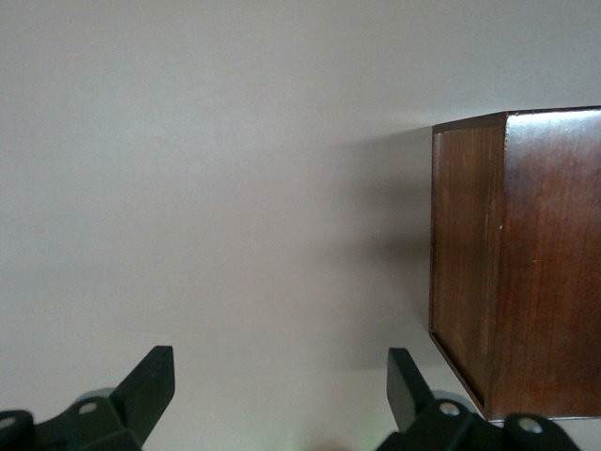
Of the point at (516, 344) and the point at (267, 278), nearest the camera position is the point at (516, 344).
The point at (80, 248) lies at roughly 60.0 centimeters from the camera.
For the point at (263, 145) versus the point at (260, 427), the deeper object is the point at (260, 427).
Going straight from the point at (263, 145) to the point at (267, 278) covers 21.7 centimeters.
